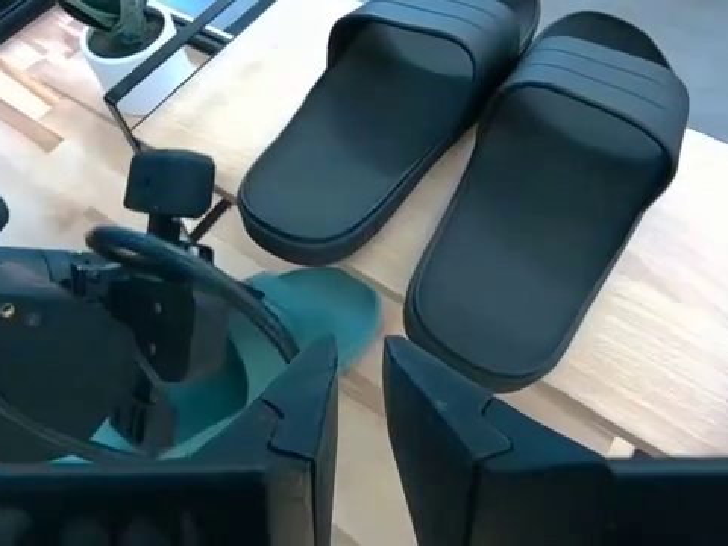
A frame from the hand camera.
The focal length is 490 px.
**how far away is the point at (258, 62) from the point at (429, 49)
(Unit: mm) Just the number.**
127

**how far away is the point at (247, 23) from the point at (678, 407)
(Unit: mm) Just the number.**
393

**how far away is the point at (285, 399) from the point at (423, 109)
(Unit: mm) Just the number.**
255

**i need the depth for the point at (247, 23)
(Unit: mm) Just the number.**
396

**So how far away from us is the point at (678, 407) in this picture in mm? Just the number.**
244

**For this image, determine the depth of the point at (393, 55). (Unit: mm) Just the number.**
311

